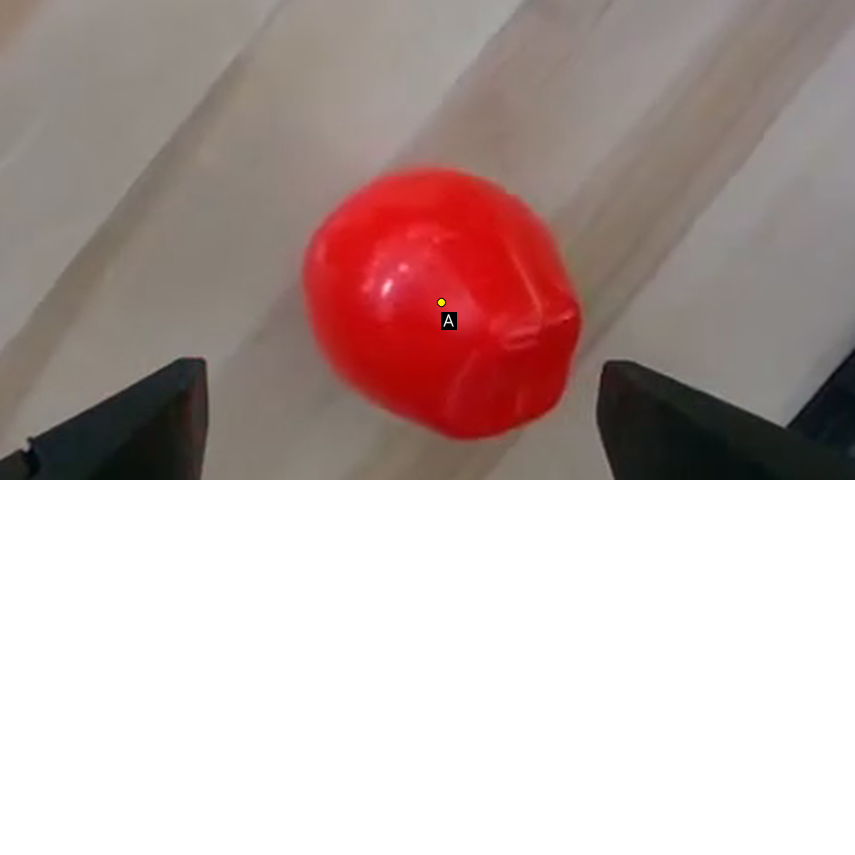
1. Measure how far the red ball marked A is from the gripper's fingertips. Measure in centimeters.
about 3.3 centimeters
